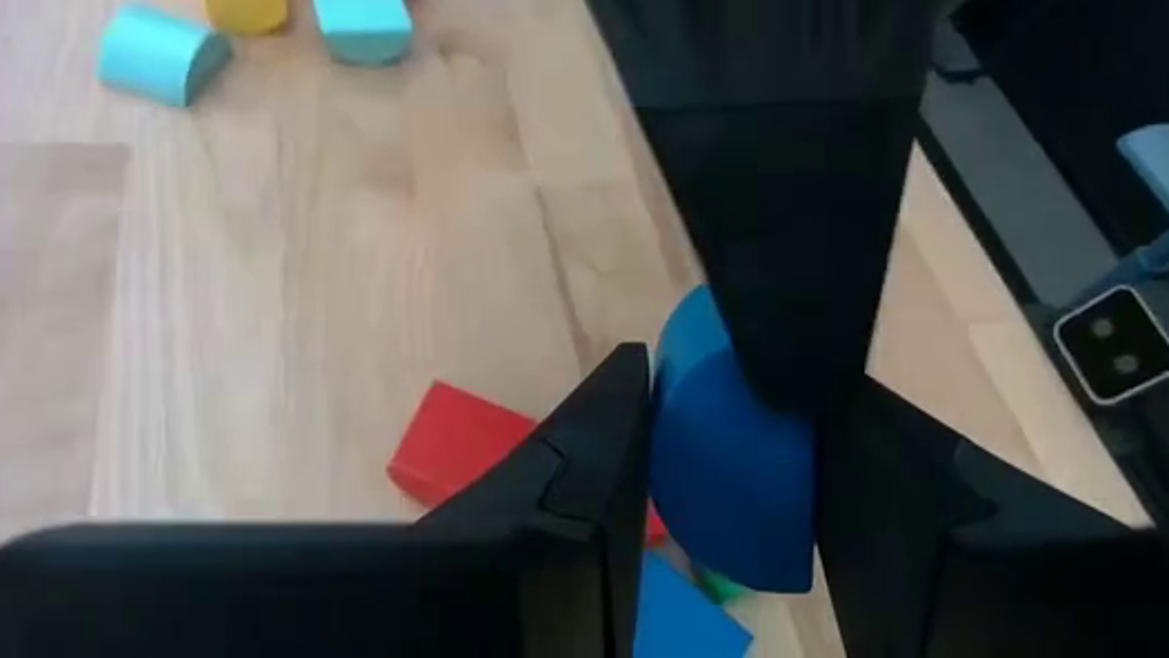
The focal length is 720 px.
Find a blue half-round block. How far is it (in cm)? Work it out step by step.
Pixel: (165, 54)
Opposite edges: (149, 97), (176, 19)
Apparent span = sqrt((176 - 149)^2 + (97 - 19)^2) = 83 px
True span: about 3.0 cm
Distance from the camera = focal length * true span / apparent span = 720 * 3.0 / 83 = 26.0 cm
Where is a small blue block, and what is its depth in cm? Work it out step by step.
Pixel: (363, 14)
Opposite edges: (318, 25), (412, 25)
Apparent span = 412 - 318 = 94 px
True span: about 3.6 cm
Distance from the camera = focal length * true span / apparent span = 720 * 3.6 / 94 = 27.6 cm
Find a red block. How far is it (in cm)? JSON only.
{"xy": [465, 432], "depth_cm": 20.6}
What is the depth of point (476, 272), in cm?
26.2
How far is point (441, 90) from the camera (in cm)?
31.0
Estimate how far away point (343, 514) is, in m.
0.201
